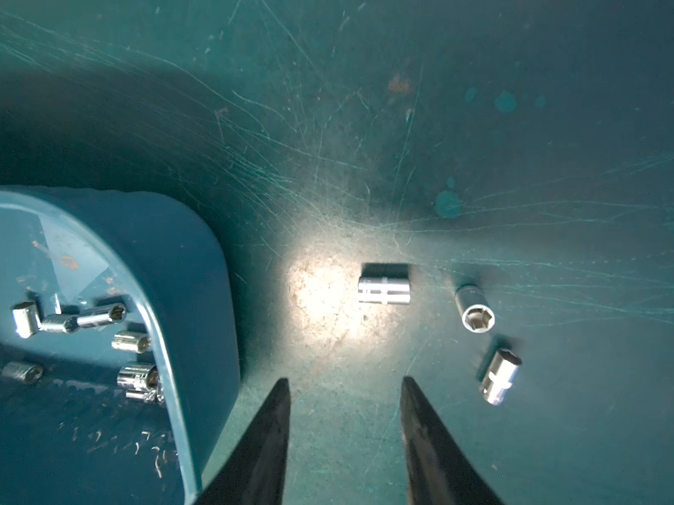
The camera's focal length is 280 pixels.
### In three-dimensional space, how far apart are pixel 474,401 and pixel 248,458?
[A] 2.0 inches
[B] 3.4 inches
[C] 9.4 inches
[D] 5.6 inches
[D] 5.6 inches

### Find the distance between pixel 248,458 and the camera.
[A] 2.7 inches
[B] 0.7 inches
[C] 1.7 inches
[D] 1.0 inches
[A] 2.7 inches

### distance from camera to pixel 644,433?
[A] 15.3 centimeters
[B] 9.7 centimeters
[A] 15.3 centimeters

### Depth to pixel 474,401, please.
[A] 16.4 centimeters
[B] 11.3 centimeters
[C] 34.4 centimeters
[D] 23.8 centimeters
[A] 16.4 centimeters

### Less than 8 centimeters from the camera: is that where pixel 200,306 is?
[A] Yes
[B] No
[B] No

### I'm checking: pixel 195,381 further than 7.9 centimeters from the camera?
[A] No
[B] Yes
[B] Yes

